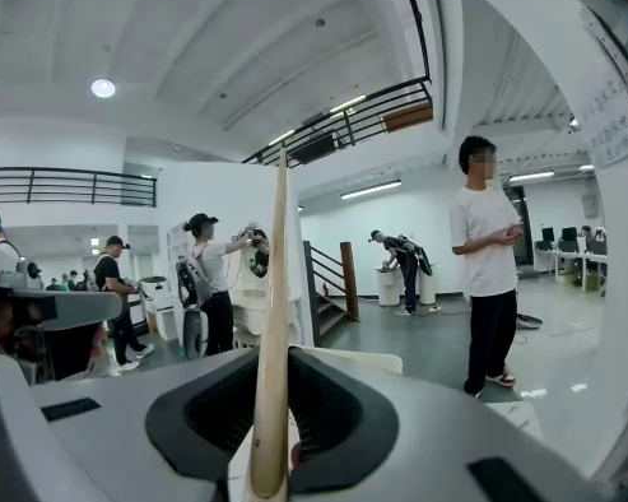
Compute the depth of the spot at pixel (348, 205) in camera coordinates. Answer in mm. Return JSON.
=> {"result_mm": 4413}
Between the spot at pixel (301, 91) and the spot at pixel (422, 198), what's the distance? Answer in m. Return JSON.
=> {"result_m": 4.682}
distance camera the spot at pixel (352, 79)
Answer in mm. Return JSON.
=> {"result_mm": 4666}
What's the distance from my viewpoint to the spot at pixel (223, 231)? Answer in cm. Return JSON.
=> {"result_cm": 227.0}
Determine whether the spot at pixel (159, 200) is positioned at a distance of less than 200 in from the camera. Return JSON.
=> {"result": true}
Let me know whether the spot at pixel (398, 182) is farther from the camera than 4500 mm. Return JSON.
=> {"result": false}
